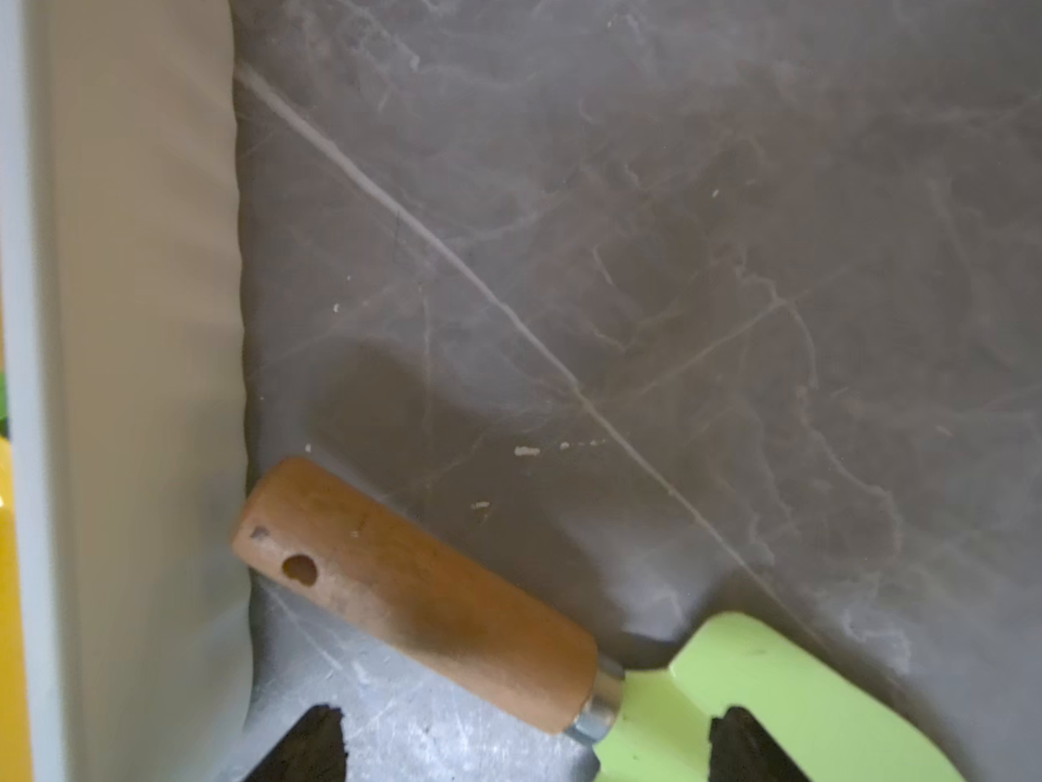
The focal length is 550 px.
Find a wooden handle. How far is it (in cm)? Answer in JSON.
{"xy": [318, 536], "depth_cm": 10.8}
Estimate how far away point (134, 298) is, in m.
0.100
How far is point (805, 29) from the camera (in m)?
0.124
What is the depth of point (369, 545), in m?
0.111
